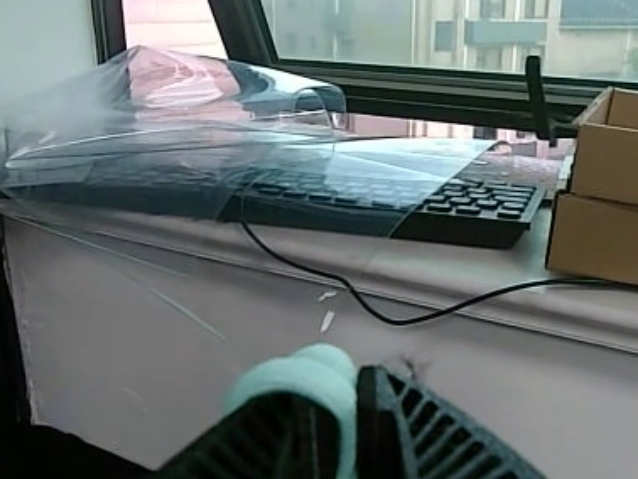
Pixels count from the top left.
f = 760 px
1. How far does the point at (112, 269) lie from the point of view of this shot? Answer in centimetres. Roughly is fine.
75
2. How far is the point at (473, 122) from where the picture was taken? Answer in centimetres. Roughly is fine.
89
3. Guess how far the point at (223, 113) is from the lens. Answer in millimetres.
826
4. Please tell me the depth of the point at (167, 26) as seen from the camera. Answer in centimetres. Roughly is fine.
103
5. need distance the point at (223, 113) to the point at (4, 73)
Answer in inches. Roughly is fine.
10
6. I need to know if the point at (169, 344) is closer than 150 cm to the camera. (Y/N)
Y
